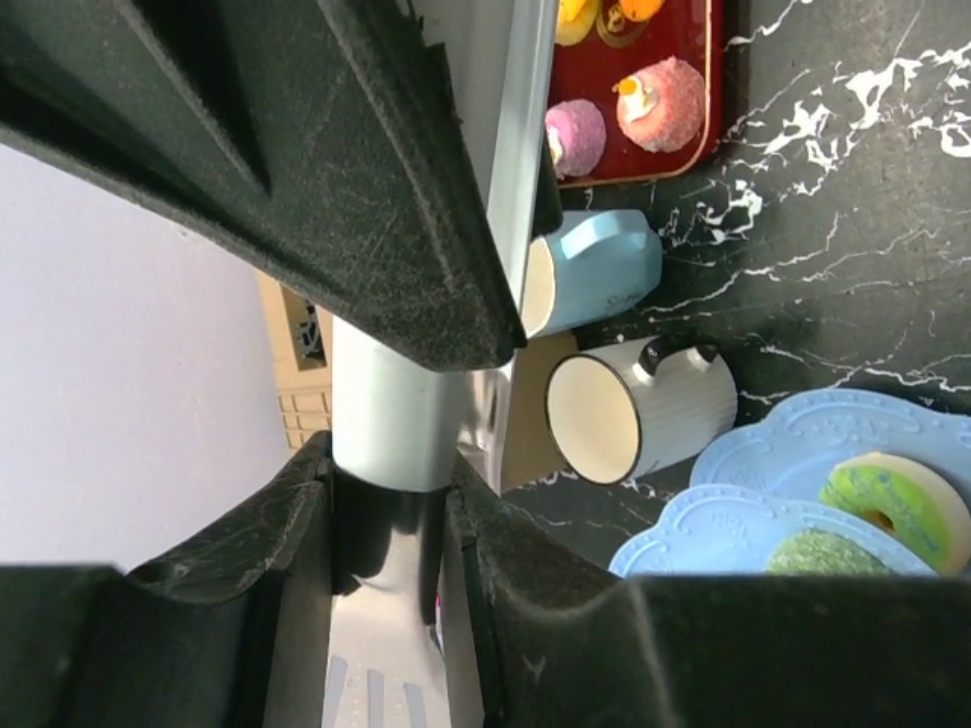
In the picture, is moving to the white mug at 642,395 from the centre a move away from or towards the right edge? towards
Would rotating the camera to the right push the tray at 826,425 further from the centre of view? no
If the camera pans left, does the tray at 826,425 leave the frame later or earlier than whatever is at the centre right now? earlier
